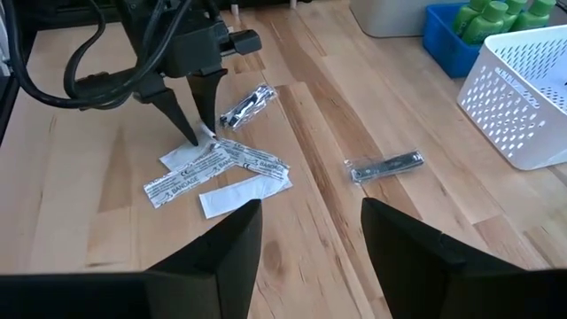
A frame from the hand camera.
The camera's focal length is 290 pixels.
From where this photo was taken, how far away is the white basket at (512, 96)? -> 30.1 cm
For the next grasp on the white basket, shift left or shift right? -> right
